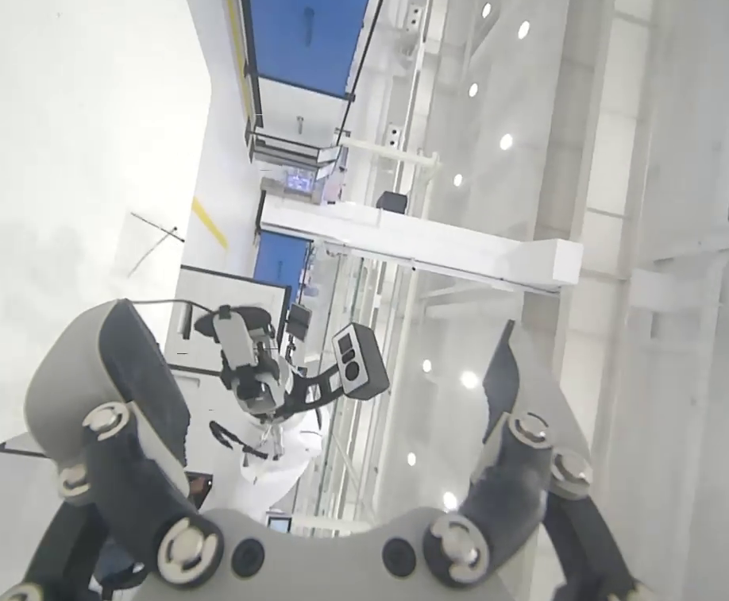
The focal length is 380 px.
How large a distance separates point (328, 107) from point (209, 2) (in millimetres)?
1604

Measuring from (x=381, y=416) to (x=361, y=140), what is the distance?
4.347 meters

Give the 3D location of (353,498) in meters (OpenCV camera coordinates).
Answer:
(-0.185, 3.098, 5.596)

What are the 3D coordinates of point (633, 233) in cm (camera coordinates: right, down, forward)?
(294.0, -74.3, 431.0)

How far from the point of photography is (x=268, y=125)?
3.931 meters

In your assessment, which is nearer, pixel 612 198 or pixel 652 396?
pixel 652 396

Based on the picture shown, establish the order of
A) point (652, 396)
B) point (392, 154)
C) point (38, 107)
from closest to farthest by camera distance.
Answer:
point (38, 107)
point (652, 396)
point (392, 154)

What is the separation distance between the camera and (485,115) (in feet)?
18.451

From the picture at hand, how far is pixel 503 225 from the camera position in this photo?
516.8 cm

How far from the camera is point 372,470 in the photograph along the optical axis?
18.639ft

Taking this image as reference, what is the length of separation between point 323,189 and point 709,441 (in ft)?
14.138

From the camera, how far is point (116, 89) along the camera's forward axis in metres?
0.363

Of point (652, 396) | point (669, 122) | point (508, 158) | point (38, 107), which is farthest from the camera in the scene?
point (508, 158)

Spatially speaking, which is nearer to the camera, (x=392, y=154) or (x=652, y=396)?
(x=652, y=396)

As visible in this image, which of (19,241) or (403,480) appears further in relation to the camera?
(403,480)

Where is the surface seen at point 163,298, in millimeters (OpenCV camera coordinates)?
(-377, -4, 634)

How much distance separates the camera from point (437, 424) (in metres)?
4.934

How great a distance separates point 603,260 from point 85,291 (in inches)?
194.68

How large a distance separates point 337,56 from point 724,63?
3550mm

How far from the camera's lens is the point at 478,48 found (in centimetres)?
573.6

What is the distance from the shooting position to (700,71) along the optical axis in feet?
12.150

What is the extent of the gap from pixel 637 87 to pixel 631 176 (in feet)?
3.154

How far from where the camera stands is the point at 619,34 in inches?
162.97
